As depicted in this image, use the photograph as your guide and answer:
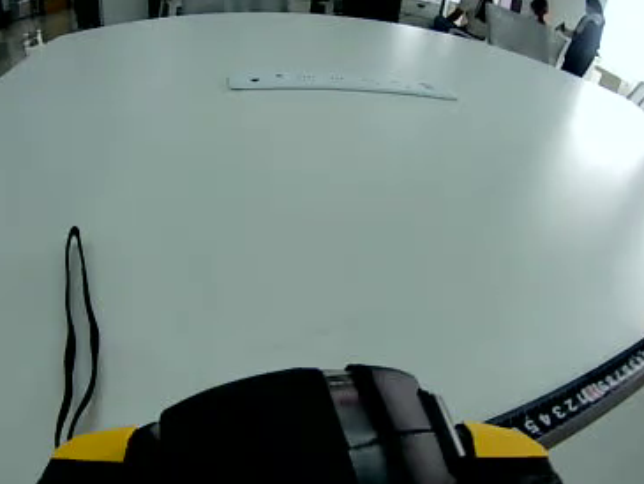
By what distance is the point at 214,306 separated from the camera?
175 mm

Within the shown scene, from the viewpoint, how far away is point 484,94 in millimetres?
514

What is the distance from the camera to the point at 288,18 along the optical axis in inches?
30.33

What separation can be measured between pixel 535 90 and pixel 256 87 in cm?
58.9

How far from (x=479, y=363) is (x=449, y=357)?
0.017m

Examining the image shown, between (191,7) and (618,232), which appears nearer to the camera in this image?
(618,232)

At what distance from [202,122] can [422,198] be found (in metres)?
0.204

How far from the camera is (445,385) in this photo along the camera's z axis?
6.23 inches

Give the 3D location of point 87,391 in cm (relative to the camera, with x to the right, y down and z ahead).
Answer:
(-10.1, 6.3, 12.8)

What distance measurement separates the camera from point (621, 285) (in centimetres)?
23.0

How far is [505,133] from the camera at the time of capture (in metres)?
0.402

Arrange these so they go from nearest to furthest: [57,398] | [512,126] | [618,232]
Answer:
[57,398] → [618,232] → [512,126]

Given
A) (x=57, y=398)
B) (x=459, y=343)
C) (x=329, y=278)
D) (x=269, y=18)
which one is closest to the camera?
(x=57, y=398)

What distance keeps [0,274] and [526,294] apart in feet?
1.078

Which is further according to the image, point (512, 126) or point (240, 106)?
point (512, 126)

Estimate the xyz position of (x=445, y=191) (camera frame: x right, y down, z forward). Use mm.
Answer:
(96, -40, 279)

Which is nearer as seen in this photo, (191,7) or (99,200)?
(99,200)

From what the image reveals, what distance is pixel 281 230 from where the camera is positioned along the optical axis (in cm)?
22.2

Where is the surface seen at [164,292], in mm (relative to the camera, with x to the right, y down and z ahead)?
(-80, 25, 177)

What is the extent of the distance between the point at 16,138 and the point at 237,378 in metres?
0.354

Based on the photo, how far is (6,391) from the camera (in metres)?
0.118

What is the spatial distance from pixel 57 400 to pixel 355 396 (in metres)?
0.141

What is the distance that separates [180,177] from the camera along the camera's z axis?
0.249 m
